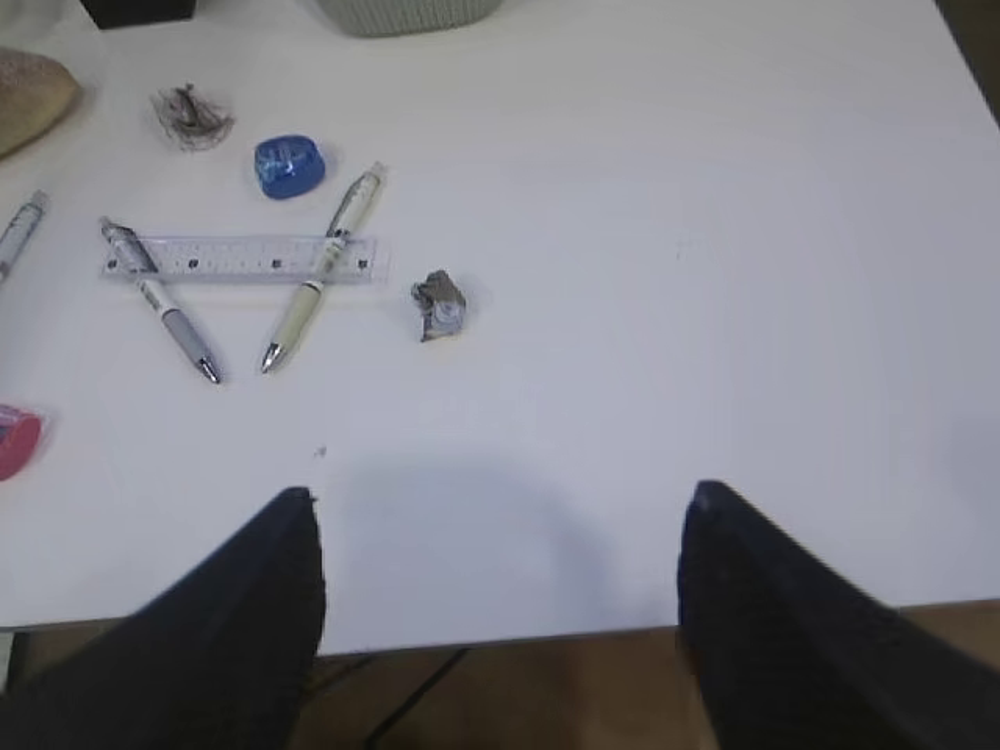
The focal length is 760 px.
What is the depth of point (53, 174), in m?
0.503
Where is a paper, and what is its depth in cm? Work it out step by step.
Location: (439, 305)
Endpoints: (433, 272), (447, 335)
Apparent size = √((447 - 433)² + (335 - 272)²) = 65 px
Real size ≈ 3.4 cm
Depth = focal length · real size / apparent size = 760 · 3.4 / 65 = 39.8 cm
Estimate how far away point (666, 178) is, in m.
0.446
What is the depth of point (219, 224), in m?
0.468
